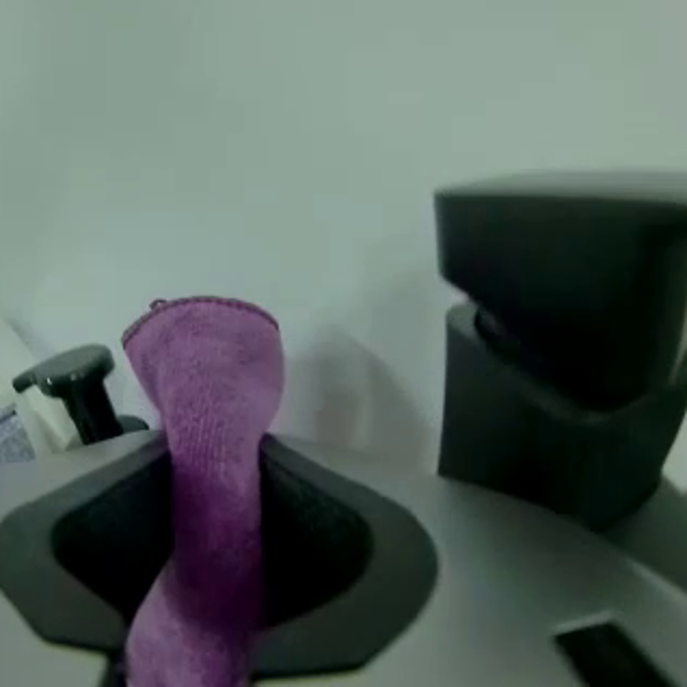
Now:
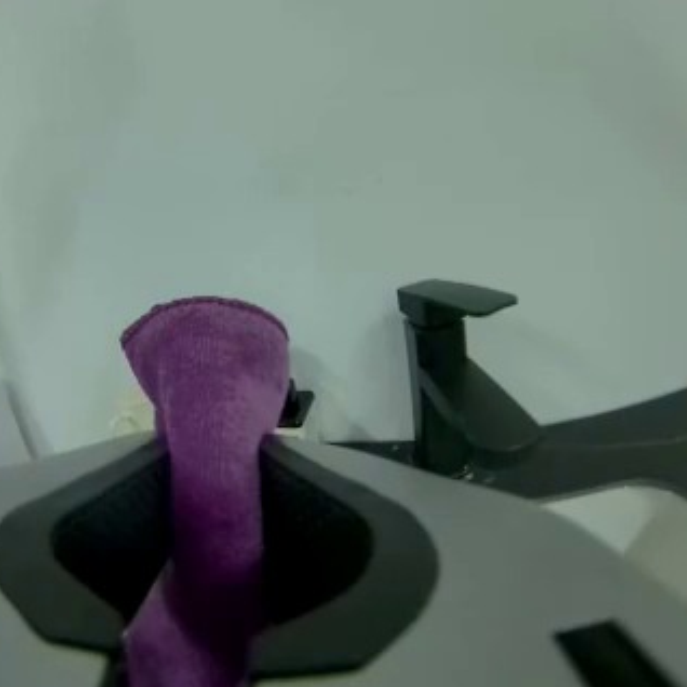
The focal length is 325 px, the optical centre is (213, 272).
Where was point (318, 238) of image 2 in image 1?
[193, 94]
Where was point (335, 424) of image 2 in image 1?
hidden
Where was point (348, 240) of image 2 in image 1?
[275, 90]
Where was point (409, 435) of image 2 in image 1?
hidden
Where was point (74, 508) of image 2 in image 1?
on the gripper
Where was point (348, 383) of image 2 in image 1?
hidden
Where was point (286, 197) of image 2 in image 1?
[120, 10]
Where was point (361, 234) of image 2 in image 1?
[313, 68]
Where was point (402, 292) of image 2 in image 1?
[473, 238]
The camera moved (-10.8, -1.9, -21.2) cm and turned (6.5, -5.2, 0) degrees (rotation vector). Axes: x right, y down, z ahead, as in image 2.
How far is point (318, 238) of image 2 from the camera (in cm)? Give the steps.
Same point in image 1: (193, 94)
Lens distortion: too large to triangulate
Estimated depth ≈ 33.5 cm
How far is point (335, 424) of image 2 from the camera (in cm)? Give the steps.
Same point in image 1: hidden, so can't triangulate
Estimated depth ≈ 35.8 cm
